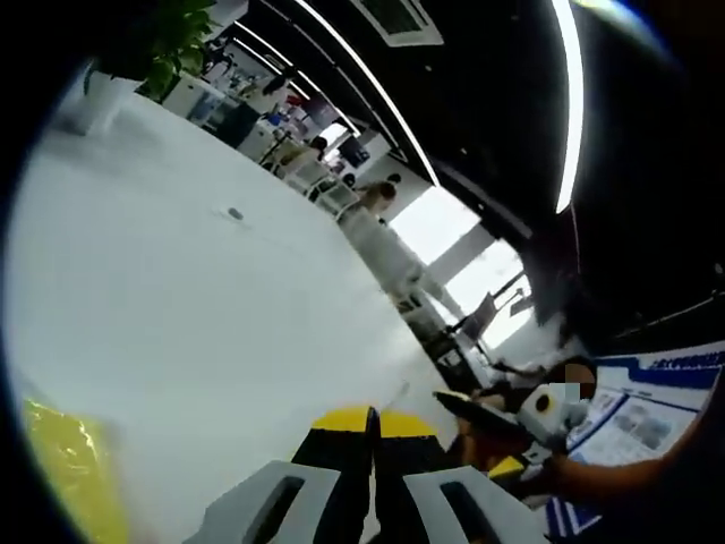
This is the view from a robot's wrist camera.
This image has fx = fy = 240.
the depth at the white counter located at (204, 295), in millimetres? 243 mm
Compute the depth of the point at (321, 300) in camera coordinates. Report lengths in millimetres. 497 mm
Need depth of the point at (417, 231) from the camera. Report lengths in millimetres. 5181 mm
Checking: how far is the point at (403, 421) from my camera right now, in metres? 0.090 m
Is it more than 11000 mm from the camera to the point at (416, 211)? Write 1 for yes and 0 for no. 0
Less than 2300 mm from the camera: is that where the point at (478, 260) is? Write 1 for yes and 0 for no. 0
